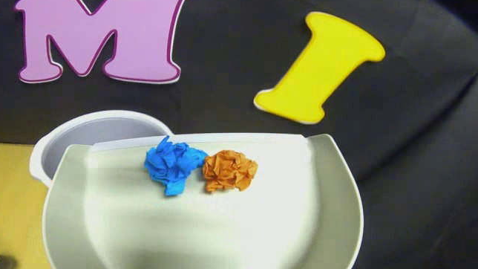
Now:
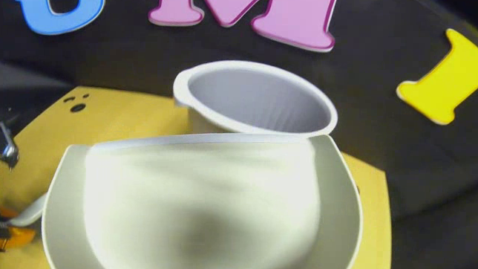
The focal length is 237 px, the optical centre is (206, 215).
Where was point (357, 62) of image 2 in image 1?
[209, 84]
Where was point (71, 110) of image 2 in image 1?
out of view
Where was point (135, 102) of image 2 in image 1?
[26, 156]
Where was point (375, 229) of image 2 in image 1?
hidden
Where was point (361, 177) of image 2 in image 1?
hidden
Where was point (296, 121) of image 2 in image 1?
hidden
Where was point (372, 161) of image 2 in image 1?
hidden
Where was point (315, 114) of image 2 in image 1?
hidden
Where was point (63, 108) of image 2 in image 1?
out of view
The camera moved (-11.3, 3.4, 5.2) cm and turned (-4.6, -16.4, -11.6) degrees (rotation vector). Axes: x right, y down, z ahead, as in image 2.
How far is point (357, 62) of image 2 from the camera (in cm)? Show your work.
Same point in image 1: (209, 84)
Lens distortion: too large to triangulate
Estimated depth ≈ 28.2 cm
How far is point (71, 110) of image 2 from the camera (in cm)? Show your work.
Same point in image 1: out of view, so can't triangulate
Estimated depth ≈ 59.3 cm
